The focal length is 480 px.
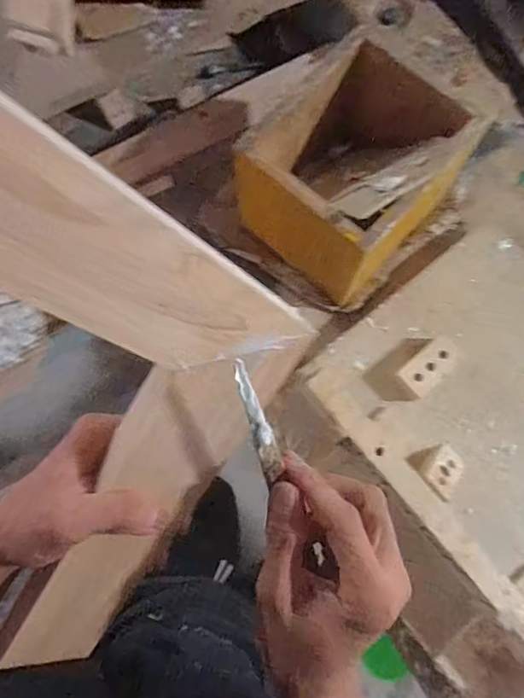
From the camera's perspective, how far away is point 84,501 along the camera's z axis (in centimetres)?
23.4

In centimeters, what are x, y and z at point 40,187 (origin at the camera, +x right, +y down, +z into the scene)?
(-7.7, -5.6, 16.6)

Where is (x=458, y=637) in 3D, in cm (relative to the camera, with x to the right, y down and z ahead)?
(20.2, 29.7, 48.9)

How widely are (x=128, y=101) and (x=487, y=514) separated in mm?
724

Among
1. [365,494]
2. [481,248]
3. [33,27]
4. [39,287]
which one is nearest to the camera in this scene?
[39,287]

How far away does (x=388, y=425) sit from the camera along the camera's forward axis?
54.3 centimetres

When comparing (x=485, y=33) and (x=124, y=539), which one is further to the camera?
(x=485, y=33)

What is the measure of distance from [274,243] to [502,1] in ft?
1.978

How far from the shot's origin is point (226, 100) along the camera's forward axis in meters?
0.653

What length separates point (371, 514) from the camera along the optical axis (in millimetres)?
248

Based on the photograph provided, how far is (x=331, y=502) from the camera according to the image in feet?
0.757

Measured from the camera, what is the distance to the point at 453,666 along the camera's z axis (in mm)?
483

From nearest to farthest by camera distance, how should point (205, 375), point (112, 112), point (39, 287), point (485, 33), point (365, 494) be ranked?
point (39, 287), point (205, 375), point (365, 494), point (112, 112), point (485, 33)

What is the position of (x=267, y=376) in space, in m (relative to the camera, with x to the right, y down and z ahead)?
(0.003, 0.014, 0.240)

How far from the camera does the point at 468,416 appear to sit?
0.557 m

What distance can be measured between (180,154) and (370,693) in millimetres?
1353

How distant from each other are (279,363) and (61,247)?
114 mm

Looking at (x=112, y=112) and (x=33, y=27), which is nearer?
(x=33, y=27)

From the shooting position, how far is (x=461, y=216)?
64.8cm

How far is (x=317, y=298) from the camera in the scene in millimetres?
617

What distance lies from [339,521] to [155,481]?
0.306 ft

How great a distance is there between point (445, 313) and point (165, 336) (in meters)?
0.458

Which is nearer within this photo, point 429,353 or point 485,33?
point 429,353
